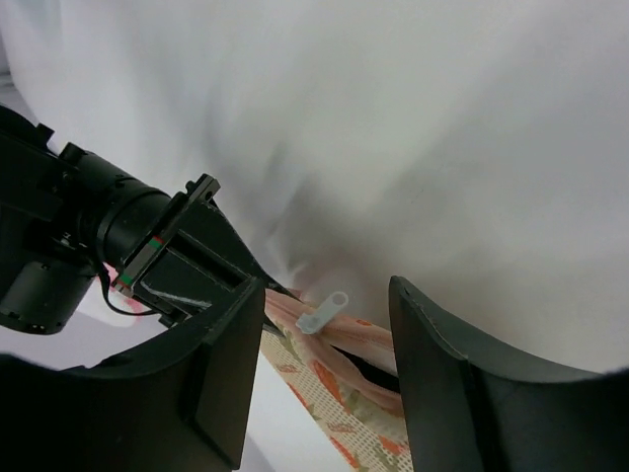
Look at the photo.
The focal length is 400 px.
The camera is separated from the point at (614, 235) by 6.2 in.
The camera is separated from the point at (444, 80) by 7.1 in.
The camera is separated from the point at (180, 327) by 3.8 in.
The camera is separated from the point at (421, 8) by 6.8 in.
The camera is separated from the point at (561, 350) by 7.6 in.
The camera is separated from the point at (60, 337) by 24.8 in.
